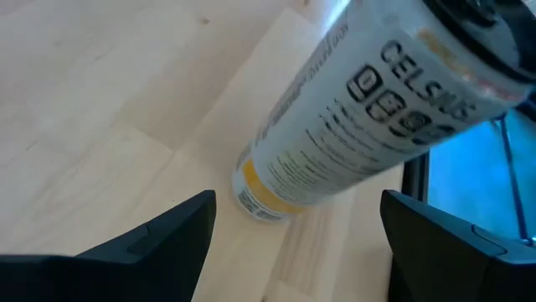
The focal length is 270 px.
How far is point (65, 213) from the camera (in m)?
0.145
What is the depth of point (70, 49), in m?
0.186
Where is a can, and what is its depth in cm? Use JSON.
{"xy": [420, 68], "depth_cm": 6.6}
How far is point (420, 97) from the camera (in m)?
0.071
